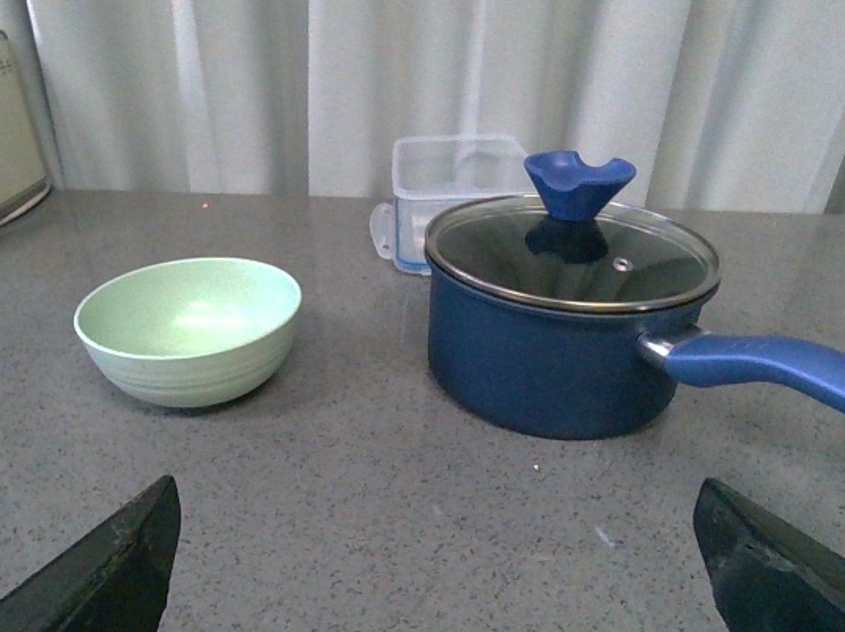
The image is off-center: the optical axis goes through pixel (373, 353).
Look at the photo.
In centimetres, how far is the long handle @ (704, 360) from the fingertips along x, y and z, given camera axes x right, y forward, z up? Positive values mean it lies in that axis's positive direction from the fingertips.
14.4, 18.5, 1.9

